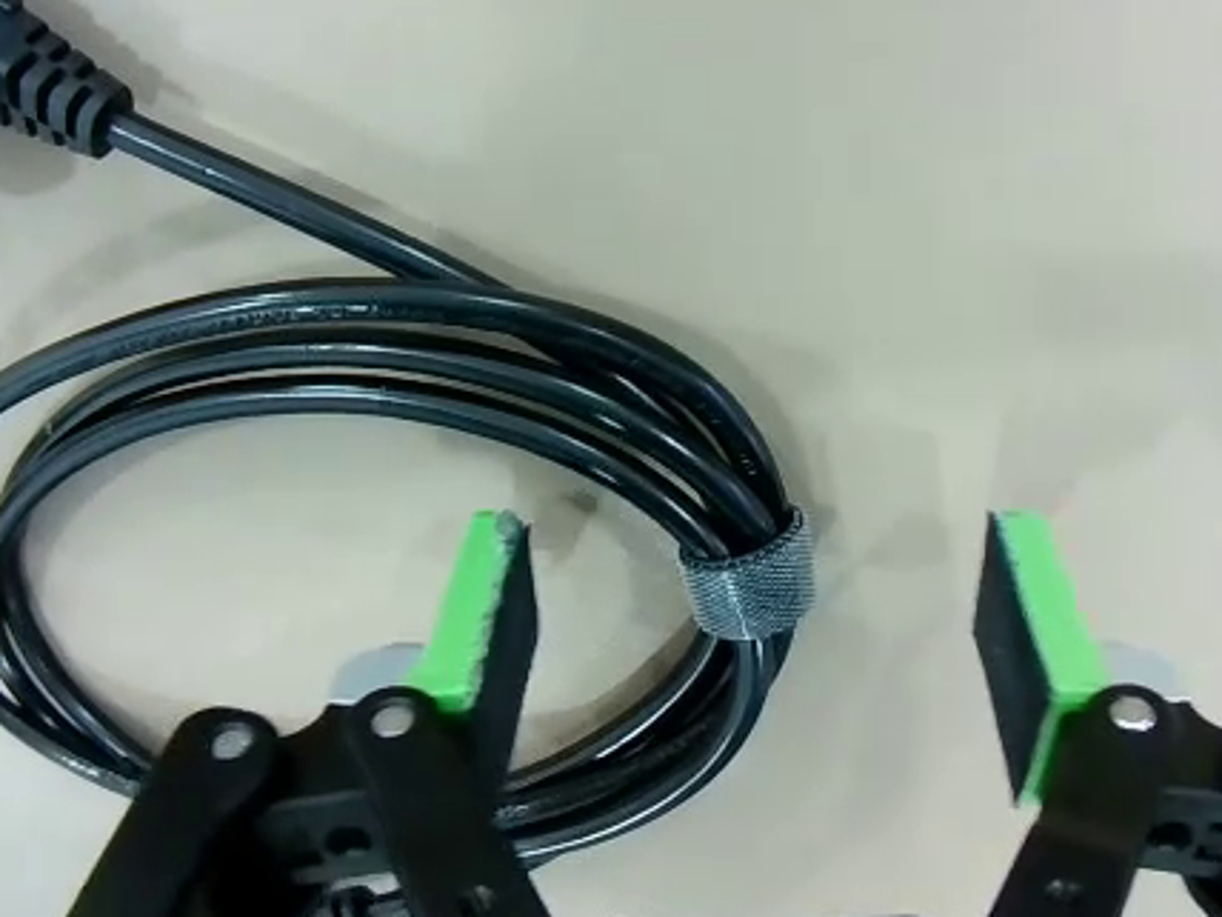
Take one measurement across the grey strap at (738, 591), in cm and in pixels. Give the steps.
Actual size: about 1.8 cm
Edge pixels: (693, 608), (811, 564)
Size in the image = sqrt((811 - 693)^2 + (608 - 564)^2) = 126 px
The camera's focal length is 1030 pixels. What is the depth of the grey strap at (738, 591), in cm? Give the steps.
Distance from the camera = focal length * actual size / size in the image = 1030 * 1.8 / 126 = 14.7 cm
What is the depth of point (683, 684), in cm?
15.7
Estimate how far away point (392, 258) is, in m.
0.144
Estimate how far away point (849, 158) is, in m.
0.146
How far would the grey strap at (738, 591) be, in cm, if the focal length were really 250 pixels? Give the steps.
Distance from the camera = focal length * actual size / size in the image = 250 * 1.8 / 126 = 3.6 cm
